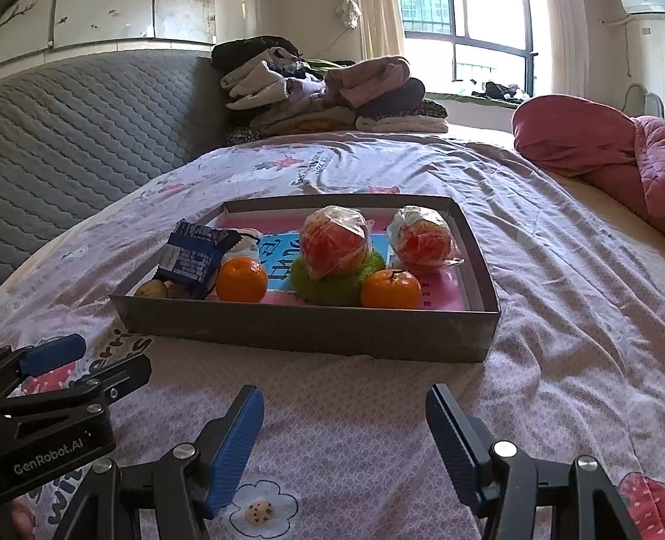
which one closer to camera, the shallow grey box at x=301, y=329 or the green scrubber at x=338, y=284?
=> In this photo, of the shallow grey box at x=301, y=329 and the green scrubber at x=338, y=284, the one closer to the camera is the shallow grey box.
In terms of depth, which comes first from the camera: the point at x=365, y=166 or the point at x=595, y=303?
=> Between the point at x=365, y=166 and the point at x=595, y=303, the one that comes first in depth is the point at x=595, y=303.
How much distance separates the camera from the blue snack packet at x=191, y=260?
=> From where the picture was taken, the blue snack packet at x=191, y=260 is about 22.8cm away.
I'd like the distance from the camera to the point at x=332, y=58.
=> Measured from the camera, the point at x=332, y=58 is 227.5cm away.
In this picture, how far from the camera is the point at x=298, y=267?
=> Looking through the camera, the point at x=298, y=267 is about 23.3cm away.
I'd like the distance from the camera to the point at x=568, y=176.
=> The depth at the point at x=568, y=176 is 57.9cm.
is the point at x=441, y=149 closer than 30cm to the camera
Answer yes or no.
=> no
